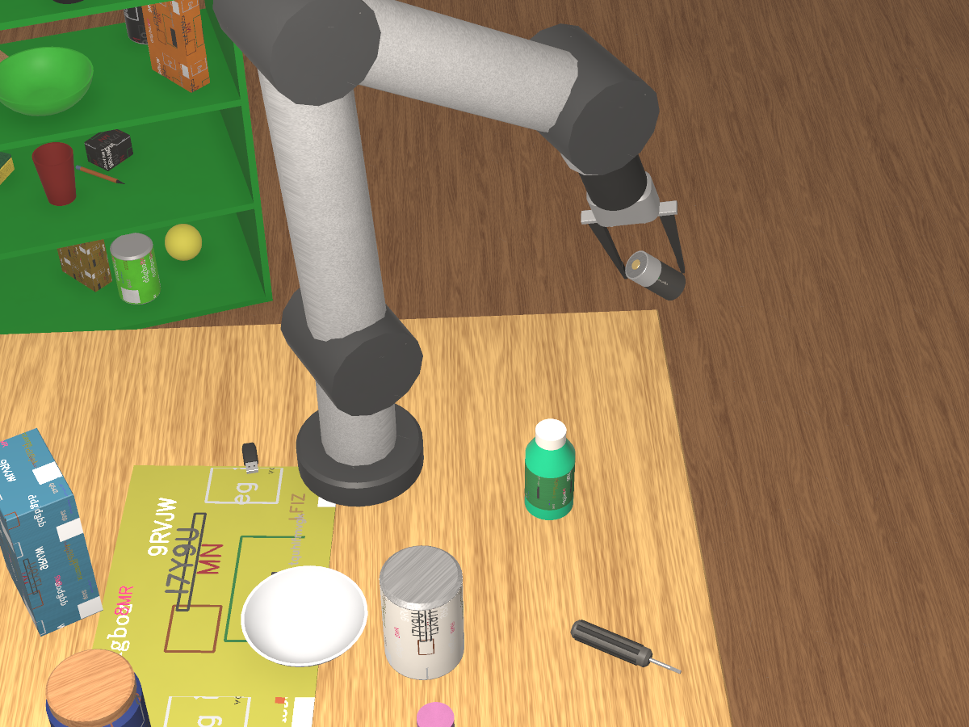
**Question:** Would you say the can is wider than 0.03 m?
**Answer:** yes

**Question:** width of the bottle at x=549, y=472 in m?
**Answer:** 0.05 m

**Question:** How long is the can in m?
**Answer:** 0.13 m

**Question:** what is distance between the bottle at x=549, y=472 and the battery at x=655, y=275
[m]
**Answer:** 0.28 m

**Question:** Could you estimate how far the can is from the camera in m?
**Answer:** 1.51 m

**Question:** Now find how far the can at x=422, y=611 is from the box at x=44, y=535. [m]
**Answer:** 0.35 m

